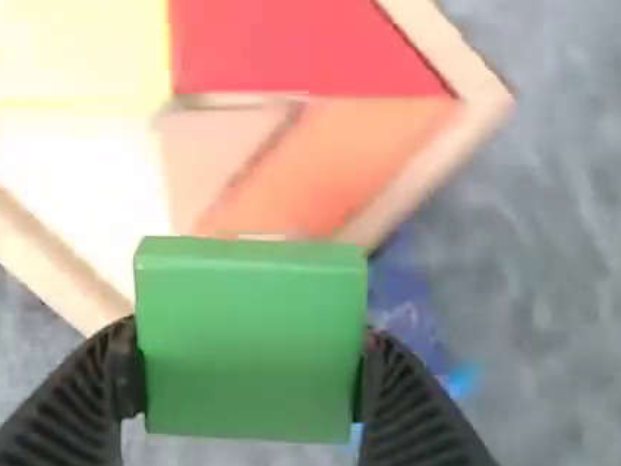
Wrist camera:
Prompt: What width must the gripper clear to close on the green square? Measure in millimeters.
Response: 39

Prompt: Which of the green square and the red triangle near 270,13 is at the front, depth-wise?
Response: green square

